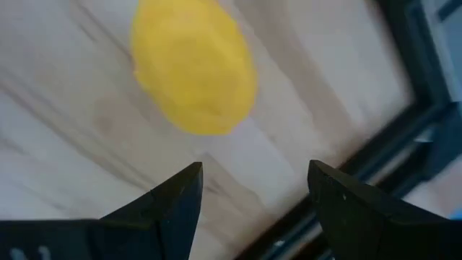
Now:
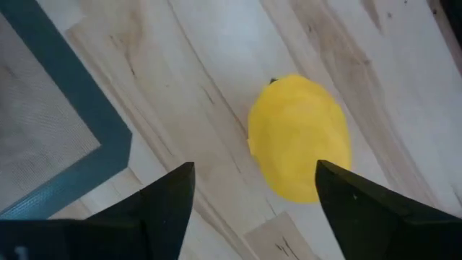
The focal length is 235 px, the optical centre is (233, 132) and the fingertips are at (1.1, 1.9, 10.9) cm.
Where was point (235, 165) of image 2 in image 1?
[135, 108]
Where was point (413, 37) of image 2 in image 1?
out of view
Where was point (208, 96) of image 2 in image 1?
[81, 26]
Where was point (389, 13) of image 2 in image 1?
out of view
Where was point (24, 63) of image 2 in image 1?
out of view
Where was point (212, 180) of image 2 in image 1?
[112, 131]
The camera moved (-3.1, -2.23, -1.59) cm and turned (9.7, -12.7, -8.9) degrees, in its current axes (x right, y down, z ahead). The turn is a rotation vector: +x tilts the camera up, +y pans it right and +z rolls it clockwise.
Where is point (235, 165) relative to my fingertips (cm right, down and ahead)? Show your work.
In image 1: (135, 108)
Lens distortion: small
Without the rotation = (135, 108) rotated by (-9.7, 12.7, 8.9) degrees = (194, 138)
Disparity in x = 194 - 235 = -41 px
Pixels from centre = 194 - 233 = -39 px
Depth = (focal length * move right - pixels from centre * move ahead) / disparity = (235 * (-3.1) - (-39) * (-1.59)) / (-41) = (-728.5 - 62.01) / (-41) = -790.51 / (-41) = 19.3 cm
Right of the camera = (x - centre x) * depth / focal length = (235 - 233) * 19.3 / 235 = 0.2 cm
Down from the camera = (y - centre y) * depth / focal length = (165 - 132) * 19.3 / 235 = 2.7 cm
Offset = (right, down, depth) - fingertips = (0.2, 2.7, 19.3) - (1.1, 1.9, 10.9) = (-0.9, 0.8, 8.4) cm
Would closing now pinch that exact spot? no
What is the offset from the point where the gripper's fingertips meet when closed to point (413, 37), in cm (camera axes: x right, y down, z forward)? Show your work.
In image 1: out of view, so can't triangulate
Depth: about 18.3 cm
Right of the camera: about 14.2 cm
Down from the camera: about -7.4 cm
Offset = (right, down, depth) - fingertips = (14.2, -7.4, 18.3) - (1.1, 1.9, 10.9) = (13.1, -9.3, 7.4) cm
Would closing now pinch that exact spot? no
